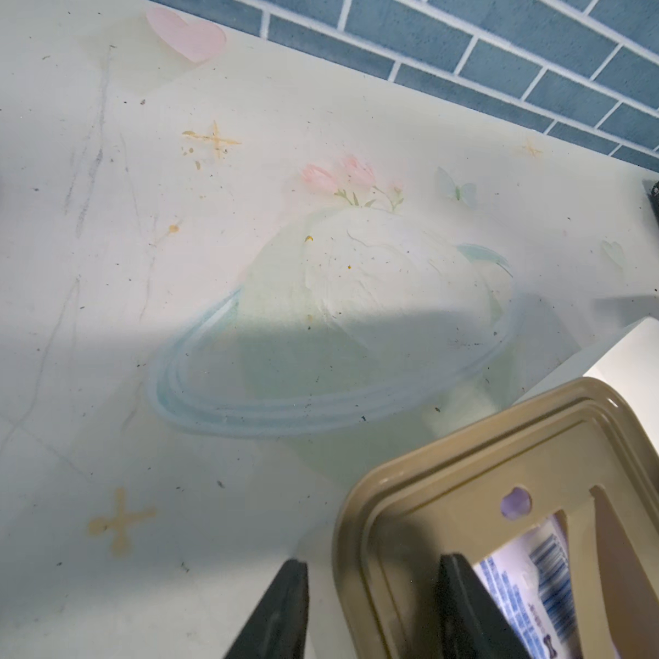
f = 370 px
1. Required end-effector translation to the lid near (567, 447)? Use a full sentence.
My fingers reach the lid near (567, 447) once I move 6.1 centimetres right, 1.1 centimetres up and 2.8 centimetres forward.
